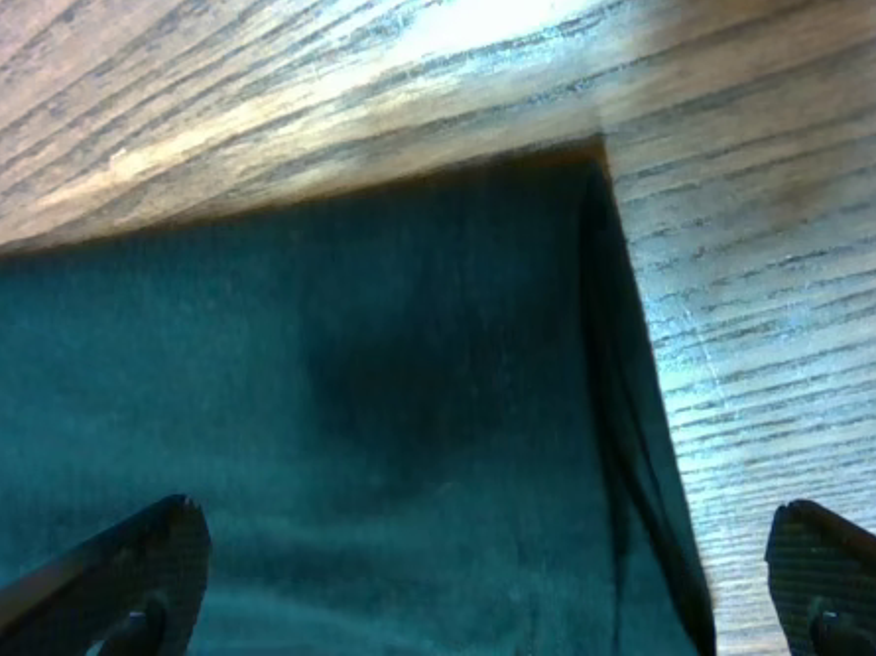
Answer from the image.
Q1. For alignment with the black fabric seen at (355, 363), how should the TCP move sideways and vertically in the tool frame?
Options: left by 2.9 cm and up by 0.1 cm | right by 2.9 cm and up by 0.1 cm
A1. left by 2.9 cm and up by 0.1 cm

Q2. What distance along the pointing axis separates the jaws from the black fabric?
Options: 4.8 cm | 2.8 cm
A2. 4.8 cm

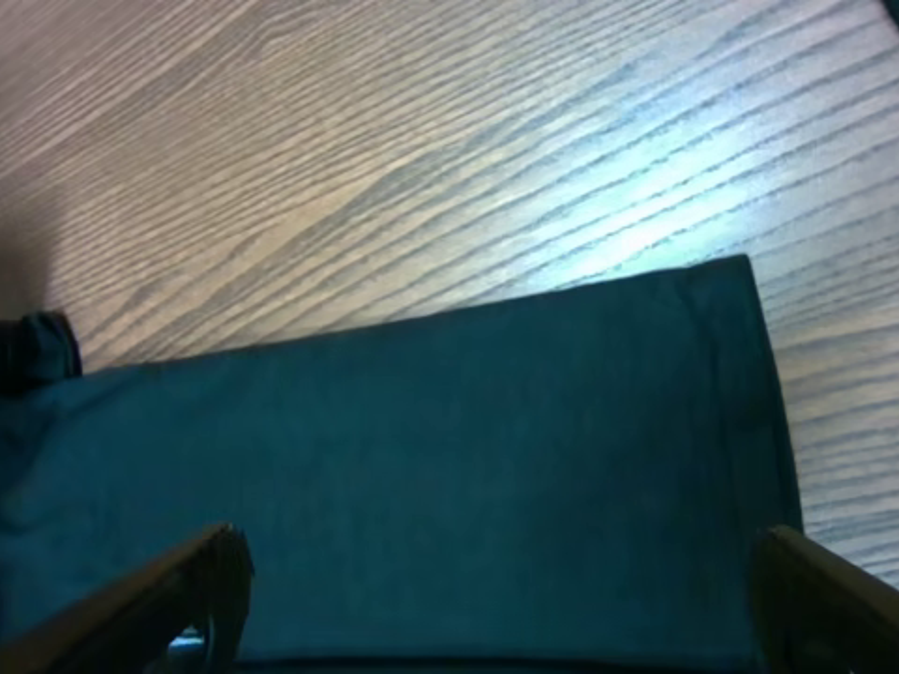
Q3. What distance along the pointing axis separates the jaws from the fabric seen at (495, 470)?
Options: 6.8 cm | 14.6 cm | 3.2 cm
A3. 14.6 cm

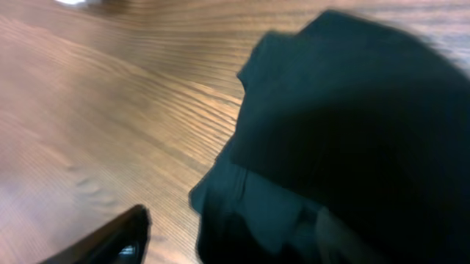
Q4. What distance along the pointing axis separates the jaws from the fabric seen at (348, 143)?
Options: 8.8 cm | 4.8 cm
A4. 8.8 cm

